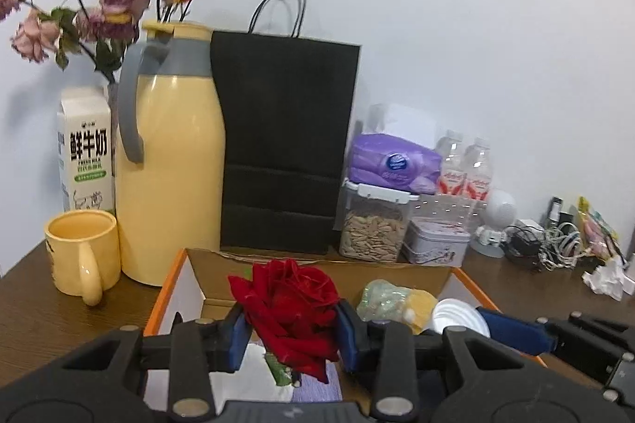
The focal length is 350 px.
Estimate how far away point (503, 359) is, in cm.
7.6
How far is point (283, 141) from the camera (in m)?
0.495
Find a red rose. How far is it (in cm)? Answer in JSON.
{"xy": [287, 301], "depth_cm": 13.3}
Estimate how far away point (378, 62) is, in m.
0.555
